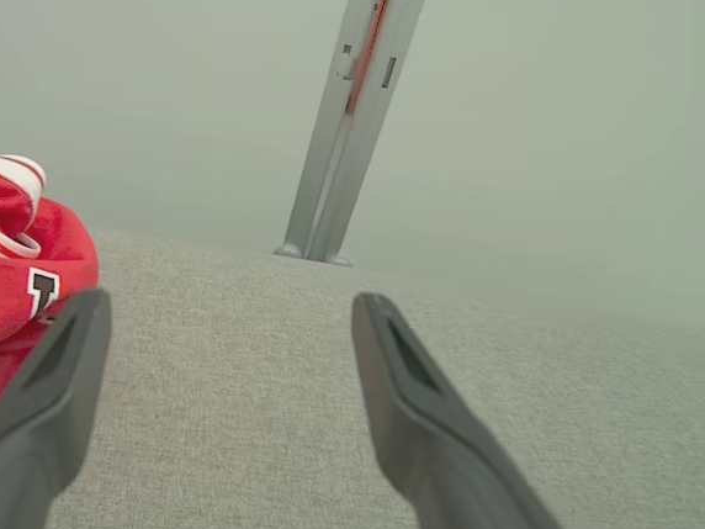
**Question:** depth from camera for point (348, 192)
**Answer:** Approx. 802 mm

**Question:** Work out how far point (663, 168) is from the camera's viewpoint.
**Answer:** Approx. 885 mm

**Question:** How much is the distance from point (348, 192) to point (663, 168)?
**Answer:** Approx. 412 mm

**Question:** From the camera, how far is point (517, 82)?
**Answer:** Approx. 781 mm

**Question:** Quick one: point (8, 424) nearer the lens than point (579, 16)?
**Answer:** Yes

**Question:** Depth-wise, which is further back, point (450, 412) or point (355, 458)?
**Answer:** Point (355, 458)

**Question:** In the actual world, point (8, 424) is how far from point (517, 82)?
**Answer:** Approx. 787 mm

